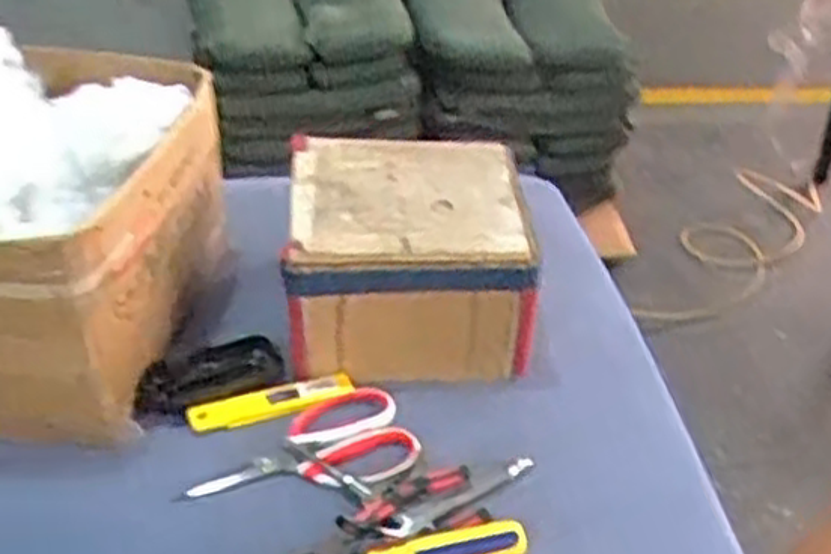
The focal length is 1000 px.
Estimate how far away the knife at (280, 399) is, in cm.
82.9
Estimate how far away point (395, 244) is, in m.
0.844
